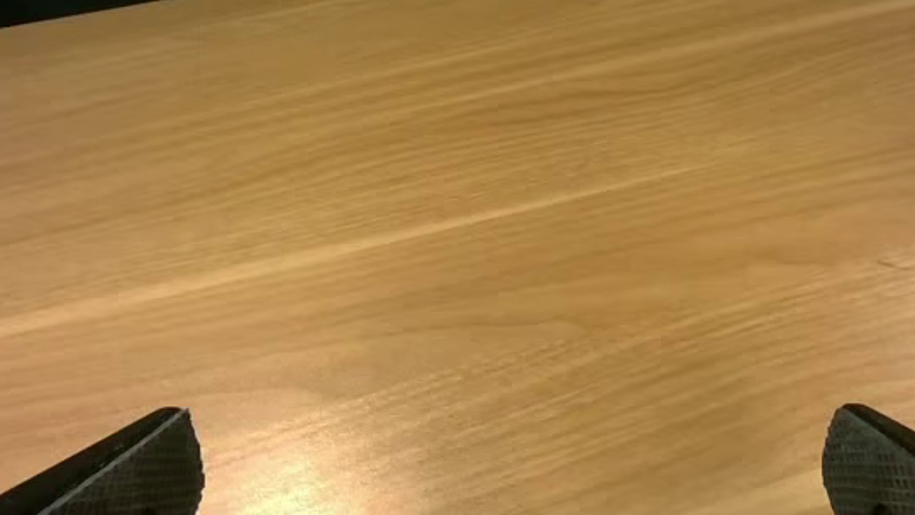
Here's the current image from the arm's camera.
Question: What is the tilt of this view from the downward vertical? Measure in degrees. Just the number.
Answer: 45

